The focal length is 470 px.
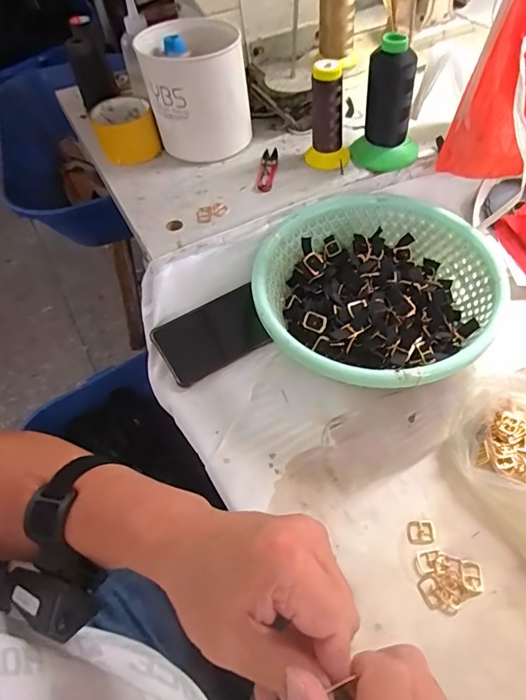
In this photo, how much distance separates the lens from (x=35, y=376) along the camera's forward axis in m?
1.681

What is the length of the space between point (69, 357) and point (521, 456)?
1.552 meters

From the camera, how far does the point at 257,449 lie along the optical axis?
488 mm

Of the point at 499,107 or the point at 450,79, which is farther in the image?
the point at 450,79

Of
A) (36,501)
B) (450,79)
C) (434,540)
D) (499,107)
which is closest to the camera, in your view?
(36,501)

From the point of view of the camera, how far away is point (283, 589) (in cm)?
21.0

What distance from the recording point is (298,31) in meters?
0.698

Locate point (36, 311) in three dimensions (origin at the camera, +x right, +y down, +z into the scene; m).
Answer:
(-0.785, -0.128, 1.748)

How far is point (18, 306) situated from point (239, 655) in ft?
5.939

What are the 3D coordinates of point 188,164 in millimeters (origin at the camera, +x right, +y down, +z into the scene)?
(-99, -258, 680)

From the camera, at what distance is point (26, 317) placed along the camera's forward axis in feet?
5.720

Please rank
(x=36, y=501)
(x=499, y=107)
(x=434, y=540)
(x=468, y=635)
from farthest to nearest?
(x=499, y=107)
(x=434, y=540)
(x=468, y=635)
(x=36, y=501)

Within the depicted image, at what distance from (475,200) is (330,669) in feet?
2.103

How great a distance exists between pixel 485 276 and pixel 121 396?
102.4 centimetres

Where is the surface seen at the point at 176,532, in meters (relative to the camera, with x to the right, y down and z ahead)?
(-0.044, 0.099, 0.252)

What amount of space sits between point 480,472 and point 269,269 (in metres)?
0.313

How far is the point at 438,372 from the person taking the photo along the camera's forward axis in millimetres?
415

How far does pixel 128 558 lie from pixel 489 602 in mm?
302

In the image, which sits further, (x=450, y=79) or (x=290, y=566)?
(x=450, y=79)

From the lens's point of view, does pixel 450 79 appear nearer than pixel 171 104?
Yes

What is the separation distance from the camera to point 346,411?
502mm

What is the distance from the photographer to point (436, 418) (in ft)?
1.584

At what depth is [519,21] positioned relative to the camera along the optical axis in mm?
445
